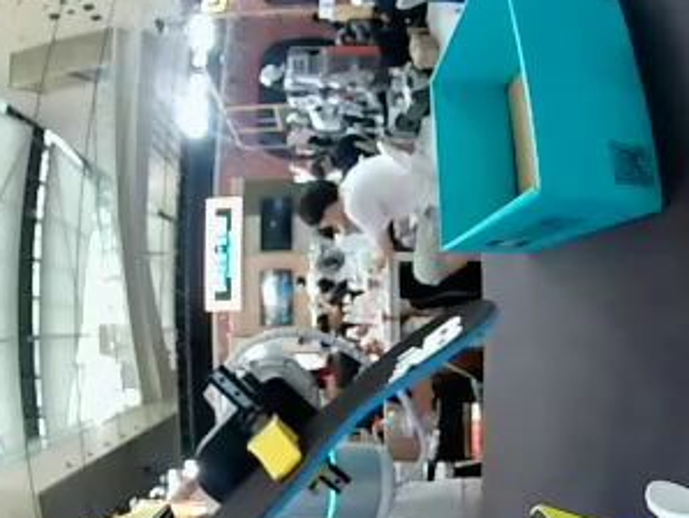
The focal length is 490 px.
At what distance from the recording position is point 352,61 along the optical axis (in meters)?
4.94

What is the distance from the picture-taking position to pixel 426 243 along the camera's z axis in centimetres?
244.0

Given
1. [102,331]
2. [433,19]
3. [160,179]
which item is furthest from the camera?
[160,179]

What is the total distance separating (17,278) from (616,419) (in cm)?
635.3

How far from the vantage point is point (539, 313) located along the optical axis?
0.69 metres

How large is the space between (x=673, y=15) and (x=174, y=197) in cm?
756.6

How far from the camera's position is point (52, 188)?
5571 millimetres

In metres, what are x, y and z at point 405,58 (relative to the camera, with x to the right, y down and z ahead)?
(0.617, -2.103, 4.758)

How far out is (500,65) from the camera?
0.70 meters

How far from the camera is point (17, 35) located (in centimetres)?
481.4

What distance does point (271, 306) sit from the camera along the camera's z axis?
7572mm

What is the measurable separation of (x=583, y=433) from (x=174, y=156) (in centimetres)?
741.4

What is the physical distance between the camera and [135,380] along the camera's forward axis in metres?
6.76

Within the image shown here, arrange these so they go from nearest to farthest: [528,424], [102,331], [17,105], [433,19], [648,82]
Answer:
[648,82] → [528,424] → [433,19] → [17,105] → [102,331]

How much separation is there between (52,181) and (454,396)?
5.71 m

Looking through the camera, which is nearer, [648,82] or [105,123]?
[648,82]

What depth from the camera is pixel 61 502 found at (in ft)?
15.10

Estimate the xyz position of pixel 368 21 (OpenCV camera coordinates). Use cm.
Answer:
(25.7, -270.2, 505.3)

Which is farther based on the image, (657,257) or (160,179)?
(160,179)

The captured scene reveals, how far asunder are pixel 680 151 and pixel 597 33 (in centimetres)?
14.8

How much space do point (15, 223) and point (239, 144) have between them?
3569mm

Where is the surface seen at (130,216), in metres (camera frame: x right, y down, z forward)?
(-2.978, -0.679, 6.370)

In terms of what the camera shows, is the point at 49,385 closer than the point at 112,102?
Yes
